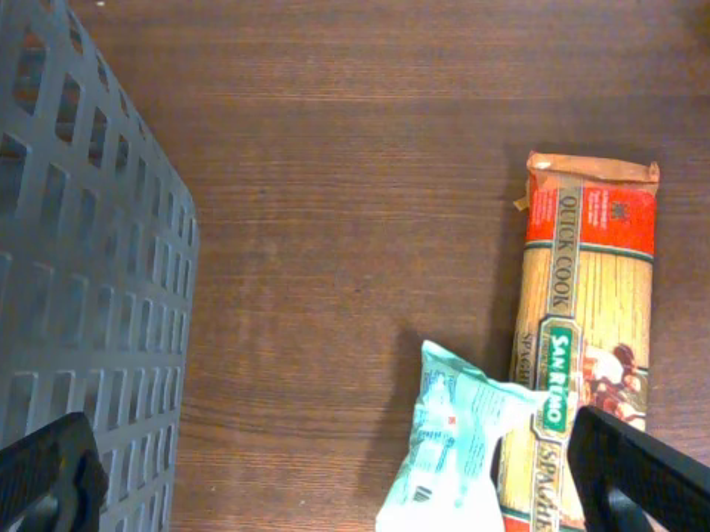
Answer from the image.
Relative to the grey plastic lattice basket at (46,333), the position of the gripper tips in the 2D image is lower.
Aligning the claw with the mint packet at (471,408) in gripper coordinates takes 3 inches to the right and 6 inches down.
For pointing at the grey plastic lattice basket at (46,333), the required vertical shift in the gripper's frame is down.
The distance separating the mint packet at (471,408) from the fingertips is 9 inches.
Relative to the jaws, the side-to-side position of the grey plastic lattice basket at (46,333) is 4 inches to the left.
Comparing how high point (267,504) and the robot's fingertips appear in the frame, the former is lower.
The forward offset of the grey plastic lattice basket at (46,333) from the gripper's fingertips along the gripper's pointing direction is 3 inches.
